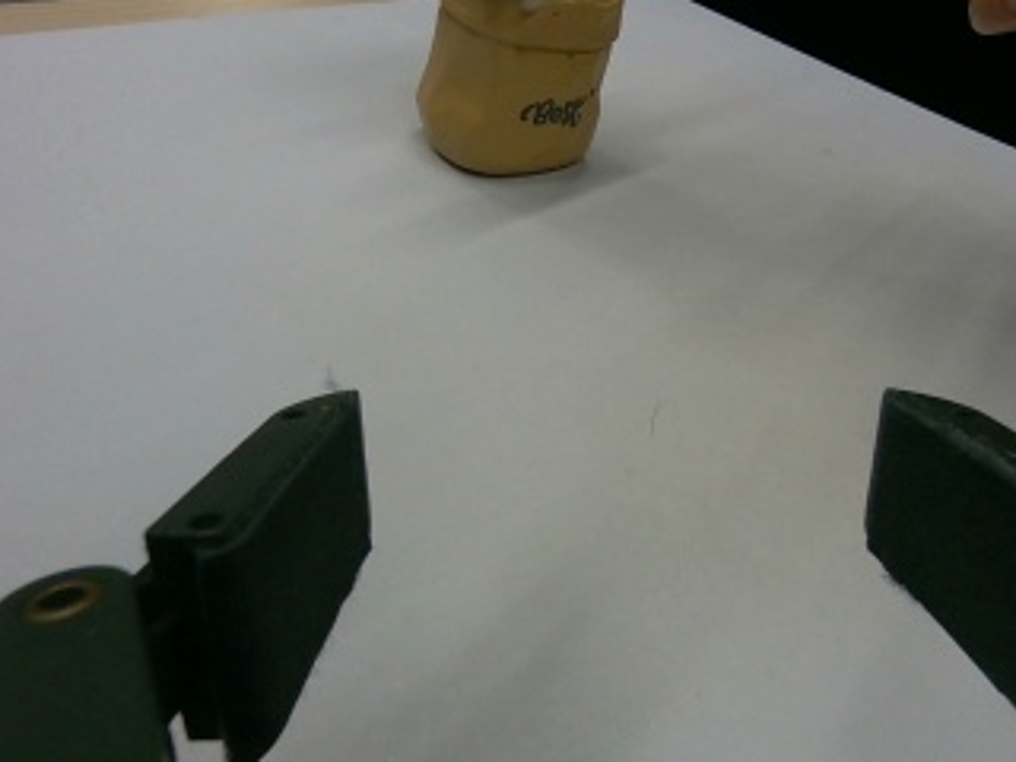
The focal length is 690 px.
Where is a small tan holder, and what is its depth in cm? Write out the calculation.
Pixel: (512, 84)
Edge pixels: (420, 87), (598, 87)
Size in pixels = 598 - 420 = 178 px
Physical size ≈ 7.9 cm
Distance = focal length × physical size / size in pixels = 690 × 7.9 / 178 = 30.6 cm
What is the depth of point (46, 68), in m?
0.308
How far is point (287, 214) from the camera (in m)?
0.267
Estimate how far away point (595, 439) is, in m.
0.215
